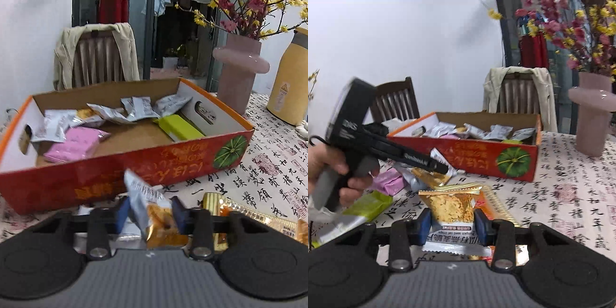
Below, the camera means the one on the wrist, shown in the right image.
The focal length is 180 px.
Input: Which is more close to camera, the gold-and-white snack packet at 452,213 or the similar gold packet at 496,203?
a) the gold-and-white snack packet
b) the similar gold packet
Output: a) the gold-and-white snack packet
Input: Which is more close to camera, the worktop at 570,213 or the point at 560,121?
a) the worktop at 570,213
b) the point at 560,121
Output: a) the worktop at 570,213
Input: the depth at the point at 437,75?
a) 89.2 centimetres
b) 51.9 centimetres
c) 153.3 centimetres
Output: c) 153.3 centimetres
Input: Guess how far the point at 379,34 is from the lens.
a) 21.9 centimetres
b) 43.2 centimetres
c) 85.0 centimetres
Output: c) 85.0 centimetres
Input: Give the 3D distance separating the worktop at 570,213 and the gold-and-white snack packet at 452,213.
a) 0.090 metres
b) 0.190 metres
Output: b) 0.190 metres
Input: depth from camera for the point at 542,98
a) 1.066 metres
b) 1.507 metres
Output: a) 1.066 metres
